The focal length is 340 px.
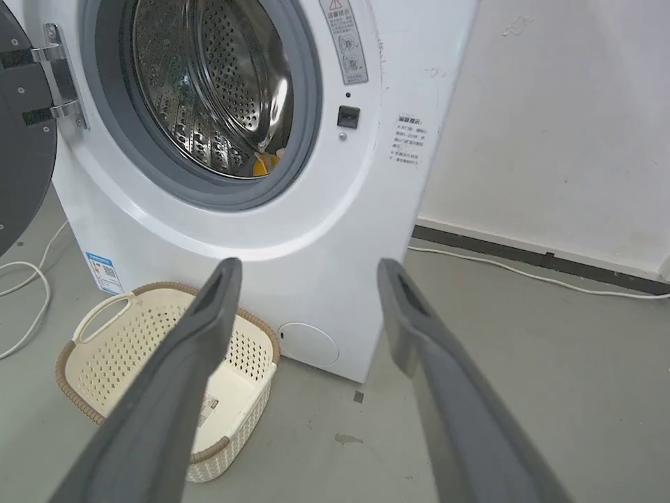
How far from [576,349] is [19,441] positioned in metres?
1.071

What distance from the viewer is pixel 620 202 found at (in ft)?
2.732

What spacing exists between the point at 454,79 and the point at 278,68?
0.507 meters

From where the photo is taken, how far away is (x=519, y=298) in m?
0.883

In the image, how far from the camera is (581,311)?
0.866 metres

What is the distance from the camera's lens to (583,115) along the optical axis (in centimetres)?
75.3

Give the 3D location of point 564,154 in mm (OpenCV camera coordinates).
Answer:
(513, -218, 803)

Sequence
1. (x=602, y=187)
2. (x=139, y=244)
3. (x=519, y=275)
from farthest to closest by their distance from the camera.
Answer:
(x=519, y=275), (x=602, y=187), (x=139, y=244)

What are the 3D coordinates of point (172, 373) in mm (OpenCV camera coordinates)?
(-34, 25, 67)

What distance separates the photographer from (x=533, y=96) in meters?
0.756

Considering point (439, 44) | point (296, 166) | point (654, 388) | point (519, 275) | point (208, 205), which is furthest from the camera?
point (519, 275)

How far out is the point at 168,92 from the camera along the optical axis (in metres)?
0.683

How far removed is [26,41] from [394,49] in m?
0.454

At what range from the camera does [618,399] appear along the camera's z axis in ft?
2.261

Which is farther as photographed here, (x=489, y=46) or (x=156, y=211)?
(x=489, y=46)

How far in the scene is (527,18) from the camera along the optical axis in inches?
26.98

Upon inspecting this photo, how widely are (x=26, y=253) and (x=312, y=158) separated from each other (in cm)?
90.0

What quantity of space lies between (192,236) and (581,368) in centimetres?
81.0

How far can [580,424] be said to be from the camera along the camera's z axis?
0.642 meters

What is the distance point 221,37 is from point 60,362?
0.691 m

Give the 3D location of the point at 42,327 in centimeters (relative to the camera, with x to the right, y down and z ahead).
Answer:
(-61.8, 16.3, 65.2)

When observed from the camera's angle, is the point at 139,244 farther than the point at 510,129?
No

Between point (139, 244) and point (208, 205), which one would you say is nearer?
point (208, 205)
